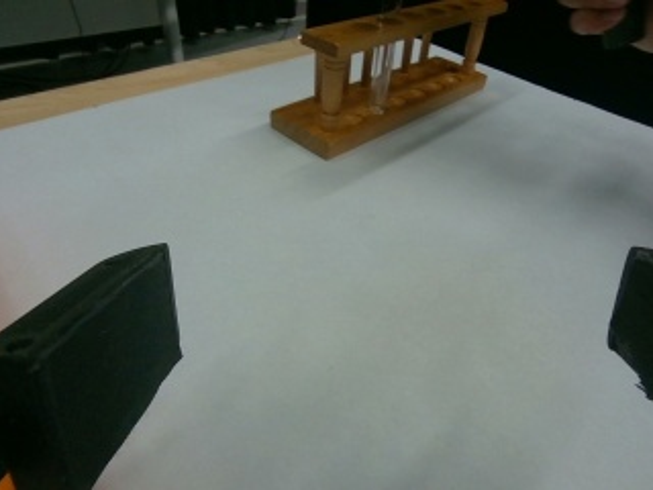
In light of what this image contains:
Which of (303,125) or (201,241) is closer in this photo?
(201,241)

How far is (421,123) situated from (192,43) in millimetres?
2197

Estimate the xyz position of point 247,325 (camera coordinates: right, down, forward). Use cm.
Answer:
(-3.9, 4.0, 22.2)

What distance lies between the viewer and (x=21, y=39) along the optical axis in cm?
145.1

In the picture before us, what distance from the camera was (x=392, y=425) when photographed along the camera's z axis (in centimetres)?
18.8

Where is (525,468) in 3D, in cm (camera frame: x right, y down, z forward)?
(8.2, 9.2, 17.6)

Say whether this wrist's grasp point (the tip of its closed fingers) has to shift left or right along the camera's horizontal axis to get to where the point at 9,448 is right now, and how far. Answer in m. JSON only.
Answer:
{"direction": "left", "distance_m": 0.058}

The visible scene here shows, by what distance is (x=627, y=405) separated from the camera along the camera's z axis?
7.86 inches

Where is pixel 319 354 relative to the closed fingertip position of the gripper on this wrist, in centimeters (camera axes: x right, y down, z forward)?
(-1.9, 4.4, 10.0)

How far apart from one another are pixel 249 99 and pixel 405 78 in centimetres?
15.4

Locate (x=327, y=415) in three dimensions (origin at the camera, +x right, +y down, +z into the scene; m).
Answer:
(0.001, 0.073, 0.189)

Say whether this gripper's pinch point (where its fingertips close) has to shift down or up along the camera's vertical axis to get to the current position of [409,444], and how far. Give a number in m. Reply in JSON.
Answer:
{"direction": "down", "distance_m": 0.075}

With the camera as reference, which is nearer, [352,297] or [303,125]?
[352,297]

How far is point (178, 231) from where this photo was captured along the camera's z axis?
0.271m

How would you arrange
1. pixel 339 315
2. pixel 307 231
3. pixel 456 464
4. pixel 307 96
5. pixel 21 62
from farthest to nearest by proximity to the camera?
pixel 21 62
pixel 307 96
pixel 307 231
pixel 339 315
pixel 456 464

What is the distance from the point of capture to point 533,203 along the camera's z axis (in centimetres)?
31.7

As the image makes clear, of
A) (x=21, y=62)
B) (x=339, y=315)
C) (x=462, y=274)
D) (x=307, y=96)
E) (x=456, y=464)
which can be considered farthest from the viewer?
(x=21, y=62)

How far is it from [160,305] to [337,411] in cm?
12.8

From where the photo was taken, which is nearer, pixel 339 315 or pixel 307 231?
pixel 339 315

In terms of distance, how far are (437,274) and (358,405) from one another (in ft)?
0.318

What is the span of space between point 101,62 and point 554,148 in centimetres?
209.8

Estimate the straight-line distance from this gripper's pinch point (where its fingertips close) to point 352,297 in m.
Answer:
0.129

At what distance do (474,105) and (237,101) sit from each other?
0.758 feet

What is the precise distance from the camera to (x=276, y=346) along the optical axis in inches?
8.44

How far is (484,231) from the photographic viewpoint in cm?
28.9

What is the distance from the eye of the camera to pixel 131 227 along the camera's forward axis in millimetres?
271

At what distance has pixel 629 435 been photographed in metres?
0.188
